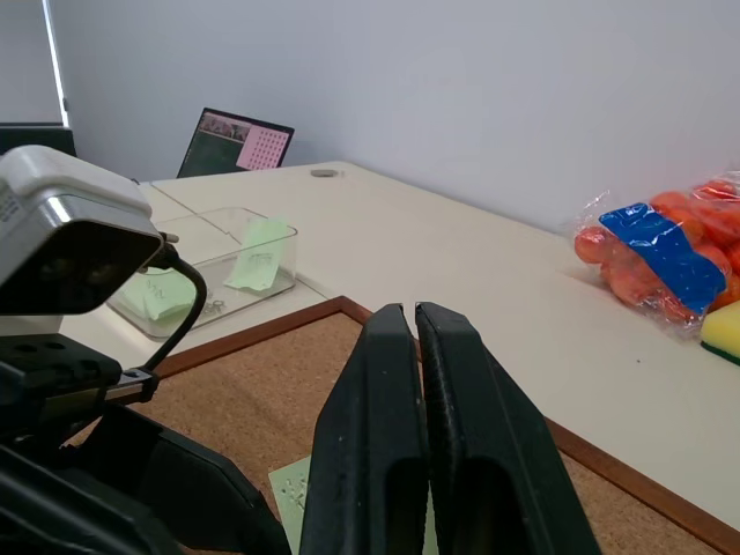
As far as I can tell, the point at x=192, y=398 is 0.266 m from the camera.
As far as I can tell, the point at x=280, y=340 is 0.330 m from the camera.
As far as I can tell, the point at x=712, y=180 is 0.481 m from the camera.
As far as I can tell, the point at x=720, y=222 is 0.423 m from the camera.
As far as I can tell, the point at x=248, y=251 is 0.390 m from the camera.
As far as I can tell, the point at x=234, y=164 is 1.032 m from the camera.
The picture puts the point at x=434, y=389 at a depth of 0.072 m.
